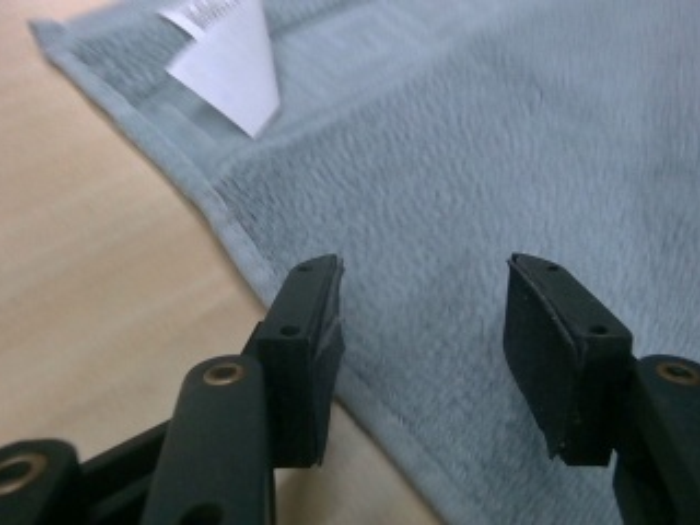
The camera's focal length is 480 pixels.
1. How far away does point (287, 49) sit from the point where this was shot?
Close to 17.8 centimetres.
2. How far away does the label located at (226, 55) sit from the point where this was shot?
Close to 17.1 centimetres.
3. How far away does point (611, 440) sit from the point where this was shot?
Close to 7.4 centimetres.
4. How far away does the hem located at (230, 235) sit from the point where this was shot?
Close to 13.5 centimetres.
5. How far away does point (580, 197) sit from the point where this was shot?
Close to 15.5 centimetres.
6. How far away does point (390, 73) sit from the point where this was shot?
Close to 17.2 centimetres.
